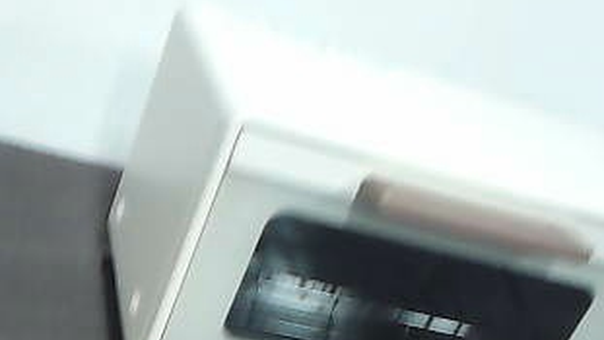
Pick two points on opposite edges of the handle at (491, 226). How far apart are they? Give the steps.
Physical size ≈ 13.6 cm
Edges: (357, 191), (590, 252)
Apparent size = √((590 - 357)² + (252 - 191)²) = 241 px
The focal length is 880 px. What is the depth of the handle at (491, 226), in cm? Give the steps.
Depth = focal length · physical size / apparent size = 880 · 13.6 / 241 = 49.7 cm
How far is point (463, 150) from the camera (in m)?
0.508
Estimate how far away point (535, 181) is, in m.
0.508
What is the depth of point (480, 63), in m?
0.876
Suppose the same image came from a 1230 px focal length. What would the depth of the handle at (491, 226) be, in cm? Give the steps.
Depth = focal length · physical size / apparent size = 1230 · 13.6 / 241 = 69.4 cm
